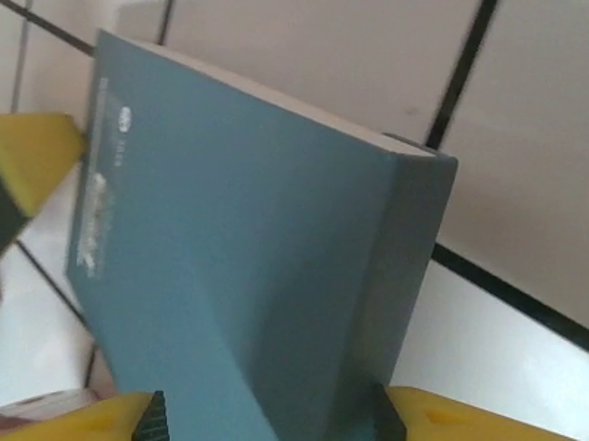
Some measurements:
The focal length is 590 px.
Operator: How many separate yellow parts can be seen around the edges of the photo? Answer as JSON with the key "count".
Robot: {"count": 3}
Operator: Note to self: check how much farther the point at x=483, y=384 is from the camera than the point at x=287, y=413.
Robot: 2.3 cm
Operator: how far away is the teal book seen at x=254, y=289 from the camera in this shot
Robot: 10.5 cm
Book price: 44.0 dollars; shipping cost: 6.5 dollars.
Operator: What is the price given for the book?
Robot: 44.0 dollars
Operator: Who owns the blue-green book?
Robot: Can't tell from the photo
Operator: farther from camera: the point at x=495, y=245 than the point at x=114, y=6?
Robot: no
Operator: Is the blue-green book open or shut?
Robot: Shut
